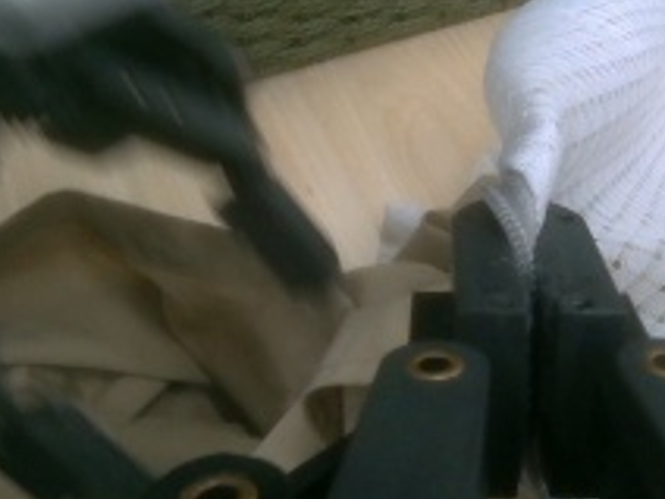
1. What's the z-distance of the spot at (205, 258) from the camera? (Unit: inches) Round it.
10 in
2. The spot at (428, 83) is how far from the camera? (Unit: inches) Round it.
14 in
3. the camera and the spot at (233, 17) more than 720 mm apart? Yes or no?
No
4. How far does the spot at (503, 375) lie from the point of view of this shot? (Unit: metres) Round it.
0.08 m
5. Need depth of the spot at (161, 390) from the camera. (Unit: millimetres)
248 mm
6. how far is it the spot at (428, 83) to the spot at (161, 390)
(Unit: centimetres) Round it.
20 cm
